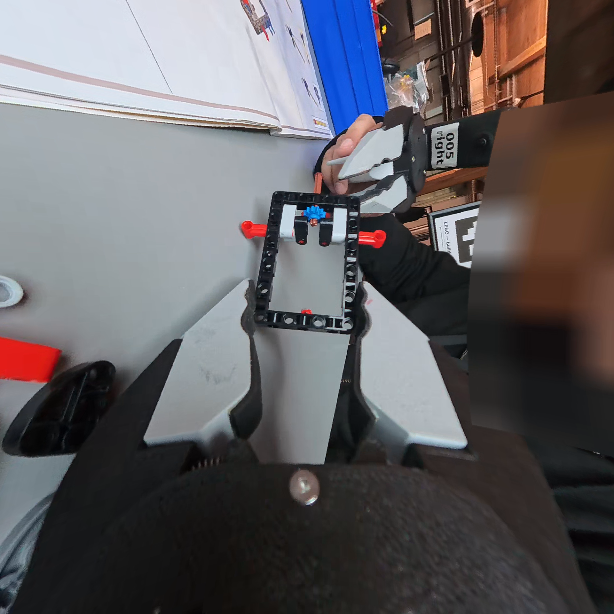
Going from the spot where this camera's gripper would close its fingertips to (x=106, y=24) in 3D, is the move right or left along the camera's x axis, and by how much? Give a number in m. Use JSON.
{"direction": "left", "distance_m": 0.077}

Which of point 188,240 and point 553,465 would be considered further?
point 553,465

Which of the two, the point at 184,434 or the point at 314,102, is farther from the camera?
the point at 314,102

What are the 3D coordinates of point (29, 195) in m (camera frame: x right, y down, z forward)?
(-0.077, -0.031, 0.072)

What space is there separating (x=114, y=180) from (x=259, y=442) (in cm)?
13.9

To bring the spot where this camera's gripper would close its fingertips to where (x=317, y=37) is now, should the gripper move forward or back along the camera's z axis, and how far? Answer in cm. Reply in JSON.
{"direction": "forward", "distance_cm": 28.8}

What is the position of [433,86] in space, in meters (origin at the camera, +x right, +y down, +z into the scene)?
(2.382, -4.153, 4.852)

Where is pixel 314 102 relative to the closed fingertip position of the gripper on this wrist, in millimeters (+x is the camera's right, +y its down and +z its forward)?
(12, -281, 221)

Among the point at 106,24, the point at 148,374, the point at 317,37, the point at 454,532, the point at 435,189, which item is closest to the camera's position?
the point at 454,532

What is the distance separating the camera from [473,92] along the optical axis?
4768 millimetres

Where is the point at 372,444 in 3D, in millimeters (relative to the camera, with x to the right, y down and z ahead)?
(15, 32, 60)

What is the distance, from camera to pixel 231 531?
44 mm

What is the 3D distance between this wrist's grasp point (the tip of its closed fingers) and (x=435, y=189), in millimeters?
4234

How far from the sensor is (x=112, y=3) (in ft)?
0.337

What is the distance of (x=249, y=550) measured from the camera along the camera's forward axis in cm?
4.2

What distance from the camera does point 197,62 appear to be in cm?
14.1

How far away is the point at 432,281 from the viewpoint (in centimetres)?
46.1

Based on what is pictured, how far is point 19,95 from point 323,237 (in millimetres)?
129

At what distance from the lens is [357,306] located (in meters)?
0.131

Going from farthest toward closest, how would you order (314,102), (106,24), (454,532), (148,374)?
(314,102) > (106,24) > (148,374) > (454,532)

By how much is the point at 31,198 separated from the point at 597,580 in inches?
16.09

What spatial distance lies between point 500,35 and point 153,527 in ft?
24.173

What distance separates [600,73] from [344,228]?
14.703 feet

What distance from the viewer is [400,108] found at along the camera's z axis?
0.774 feet

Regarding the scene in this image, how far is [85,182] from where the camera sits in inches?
3.35

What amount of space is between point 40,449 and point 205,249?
0.095m
